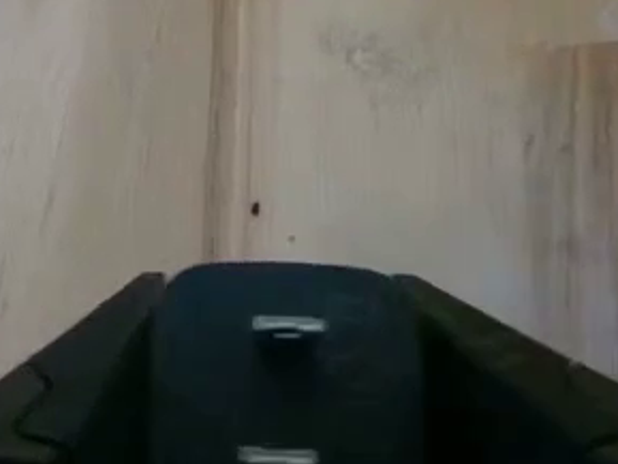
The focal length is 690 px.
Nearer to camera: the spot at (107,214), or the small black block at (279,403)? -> the small black block at (279,403)
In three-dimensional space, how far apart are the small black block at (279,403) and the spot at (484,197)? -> 60 mm
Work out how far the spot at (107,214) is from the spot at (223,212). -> 24 mm
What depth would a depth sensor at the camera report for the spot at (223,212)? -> 130 mm
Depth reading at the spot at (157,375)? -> 82 mm
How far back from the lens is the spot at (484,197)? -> 124 mm
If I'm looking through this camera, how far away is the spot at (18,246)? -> 134 mm
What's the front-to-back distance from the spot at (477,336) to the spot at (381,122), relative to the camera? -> 44 mm
